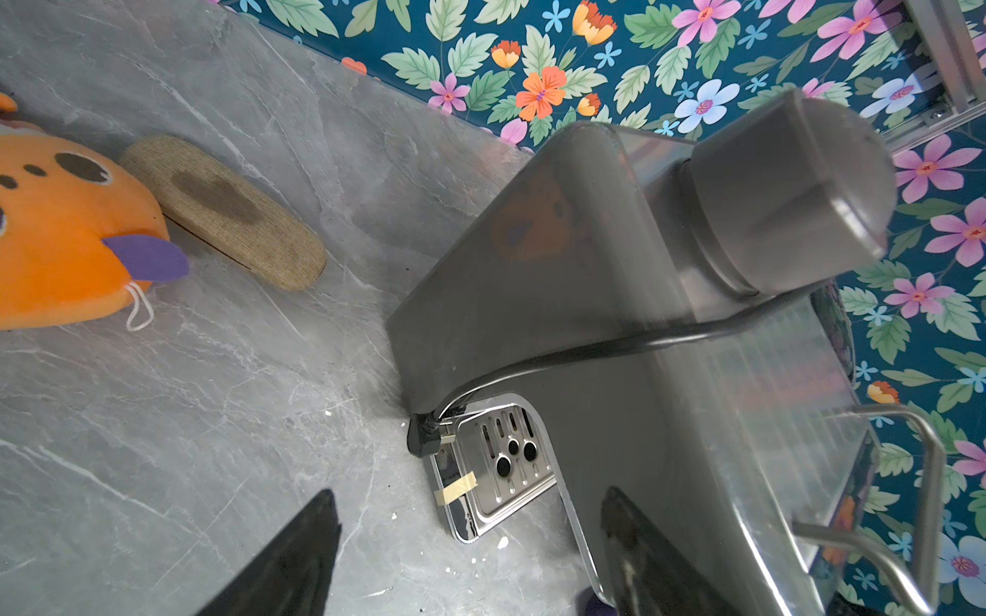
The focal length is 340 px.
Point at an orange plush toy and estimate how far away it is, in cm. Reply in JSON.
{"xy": [87, 249], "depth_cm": 19.0}
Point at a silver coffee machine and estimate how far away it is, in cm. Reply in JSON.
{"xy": [618, 358], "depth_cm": 13.7}
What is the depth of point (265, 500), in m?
0.26
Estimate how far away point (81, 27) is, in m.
0.30
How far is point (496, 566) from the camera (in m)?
0.34
